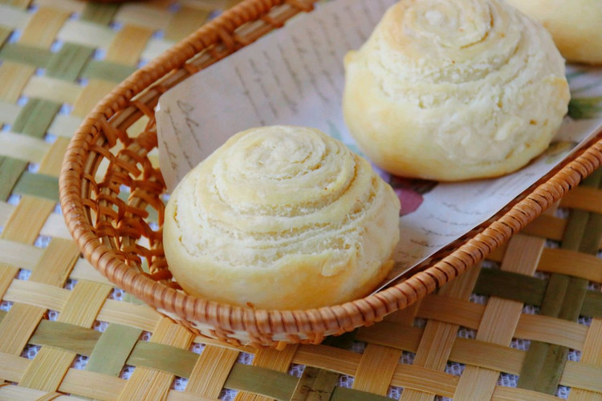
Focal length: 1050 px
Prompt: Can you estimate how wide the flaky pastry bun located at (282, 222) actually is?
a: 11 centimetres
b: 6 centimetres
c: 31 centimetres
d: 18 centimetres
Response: b: 6 centimetres

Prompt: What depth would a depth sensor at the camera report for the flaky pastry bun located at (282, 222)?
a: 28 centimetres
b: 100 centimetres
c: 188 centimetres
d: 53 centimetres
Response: a: 28 centimetres

